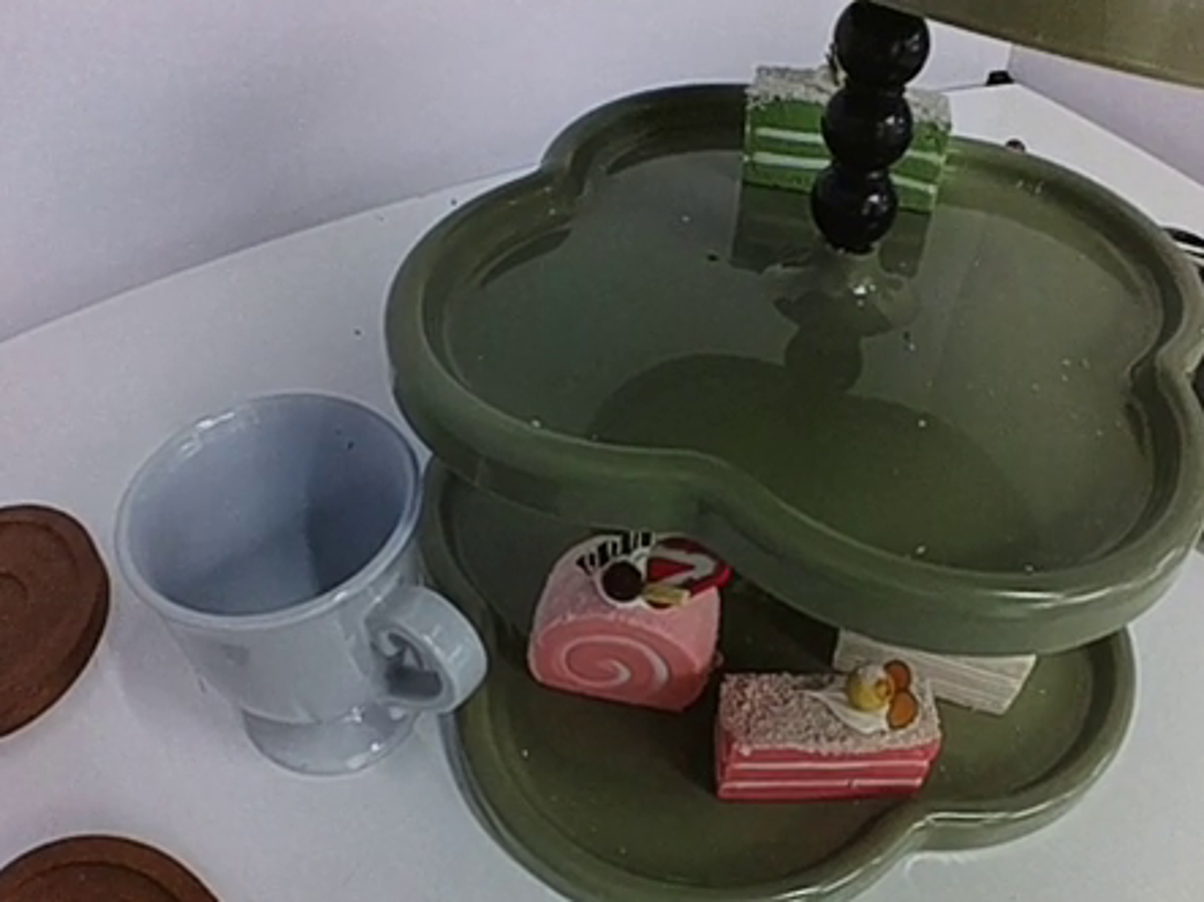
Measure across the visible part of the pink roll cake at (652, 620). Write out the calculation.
Real size ≈ 5.8 cm
Edge pixels: (536, 601), (719, 632)
Size in pixels = √((719 - 536)² + (632 - 601)²) = 186 px
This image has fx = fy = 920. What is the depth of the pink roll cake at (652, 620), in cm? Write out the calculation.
Distance from the camera = focal length × real size / size in pixels = 920 × 5.8 / 186 = 28.7 cm
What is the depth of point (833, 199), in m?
0.228
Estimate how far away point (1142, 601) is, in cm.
18.4
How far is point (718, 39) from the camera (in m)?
0.611
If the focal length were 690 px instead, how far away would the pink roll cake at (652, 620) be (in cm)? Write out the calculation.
Distance from the camera = focal length × real size / size in pixels = 690 × 5.8 / 186 = 21.5 cm
